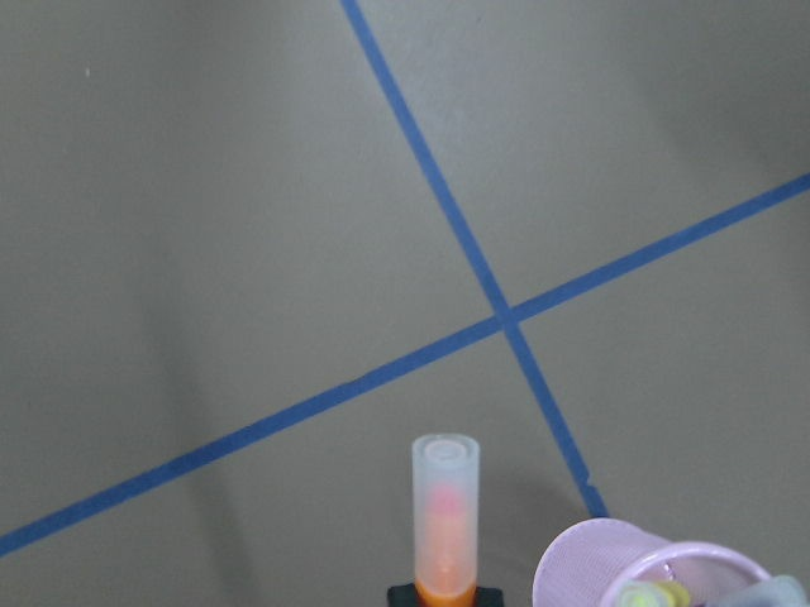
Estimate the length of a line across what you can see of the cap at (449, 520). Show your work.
True span ≈ 1.7 cm
Edge pixels: (414, 520), (477, 520)
Apparent span = 477 - 414 = 63 px
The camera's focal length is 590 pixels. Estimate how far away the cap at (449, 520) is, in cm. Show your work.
Depth = focal length * true span / apparent span = 590 * 1.7 / 63 = 15.9 cm
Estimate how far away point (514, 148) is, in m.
0.375
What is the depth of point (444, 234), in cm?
36.1
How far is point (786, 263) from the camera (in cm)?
37.0
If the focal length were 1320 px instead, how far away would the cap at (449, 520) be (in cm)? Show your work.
Depth = focal length * true span / apparent span = 1320 * 1.7 / 63 = 35.6 cm
